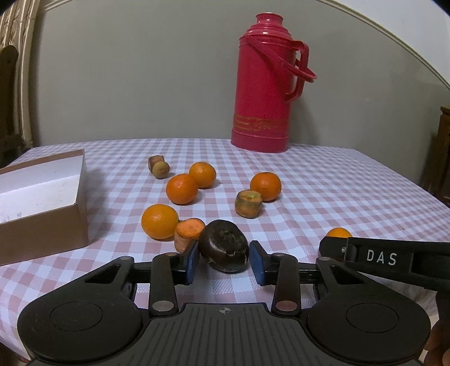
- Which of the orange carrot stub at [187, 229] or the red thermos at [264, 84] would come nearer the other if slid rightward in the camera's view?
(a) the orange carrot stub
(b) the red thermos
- a
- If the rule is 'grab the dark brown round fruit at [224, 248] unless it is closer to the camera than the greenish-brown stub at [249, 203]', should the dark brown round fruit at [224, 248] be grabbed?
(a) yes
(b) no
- b
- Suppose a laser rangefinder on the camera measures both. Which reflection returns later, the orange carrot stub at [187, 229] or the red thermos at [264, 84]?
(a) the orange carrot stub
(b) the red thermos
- b
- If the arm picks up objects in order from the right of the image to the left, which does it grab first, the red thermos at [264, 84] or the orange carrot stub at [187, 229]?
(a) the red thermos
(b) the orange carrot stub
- a
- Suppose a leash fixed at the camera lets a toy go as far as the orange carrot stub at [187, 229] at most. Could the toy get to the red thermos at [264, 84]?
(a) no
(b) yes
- a
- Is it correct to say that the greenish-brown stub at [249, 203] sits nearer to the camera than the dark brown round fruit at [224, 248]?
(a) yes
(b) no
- b
